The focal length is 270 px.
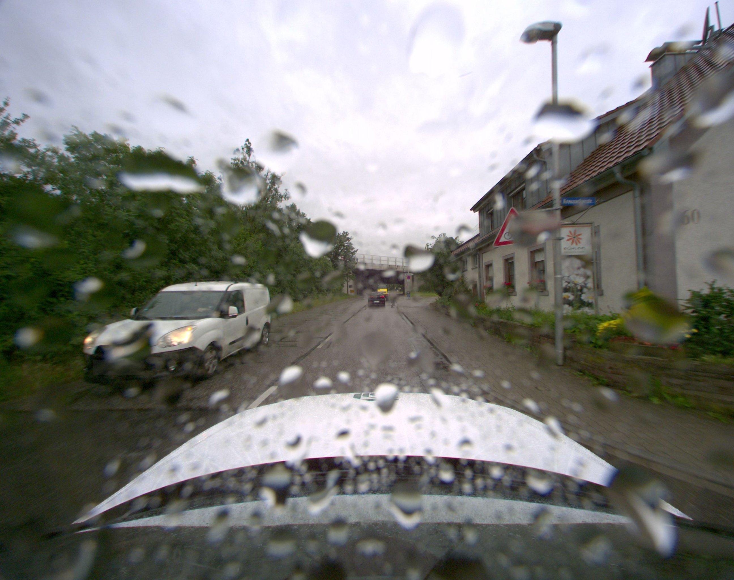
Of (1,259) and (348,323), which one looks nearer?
(1,259)

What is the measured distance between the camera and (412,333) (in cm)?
969

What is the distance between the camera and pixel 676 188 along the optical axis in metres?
5.86

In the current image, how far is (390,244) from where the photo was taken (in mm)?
45162

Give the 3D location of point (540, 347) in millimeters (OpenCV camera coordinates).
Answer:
(3651, 1259, 5968)

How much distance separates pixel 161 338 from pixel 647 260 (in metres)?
9.49

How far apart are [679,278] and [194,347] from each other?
9.60 meters

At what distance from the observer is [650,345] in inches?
170

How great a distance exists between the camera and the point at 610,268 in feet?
22.7

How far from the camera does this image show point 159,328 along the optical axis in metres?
4.39

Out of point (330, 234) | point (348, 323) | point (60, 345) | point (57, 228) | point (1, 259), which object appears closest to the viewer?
point (1, 259)

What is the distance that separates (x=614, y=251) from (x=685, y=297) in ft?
6.37

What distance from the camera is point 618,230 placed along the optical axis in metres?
6.68

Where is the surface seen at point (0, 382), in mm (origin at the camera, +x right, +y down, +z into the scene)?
(-5380, 1344, 3981)

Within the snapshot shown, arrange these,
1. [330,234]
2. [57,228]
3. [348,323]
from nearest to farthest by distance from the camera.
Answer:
[57,228]
[348,323]
[330,234]

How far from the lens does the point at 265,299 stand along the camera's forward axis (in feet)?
25.5

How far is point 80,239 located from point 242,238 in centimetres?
1101

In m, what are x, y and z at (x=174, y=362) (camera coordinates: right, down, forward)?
(-3.17, 1.18, 4.40)

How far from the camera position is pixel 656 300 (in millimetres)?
5774

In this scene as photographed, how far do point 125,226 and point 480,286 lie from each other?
15744 millimetres

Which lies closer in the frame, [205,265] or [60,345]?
[60,345]

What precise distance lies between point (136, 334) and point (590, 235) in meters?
9.72
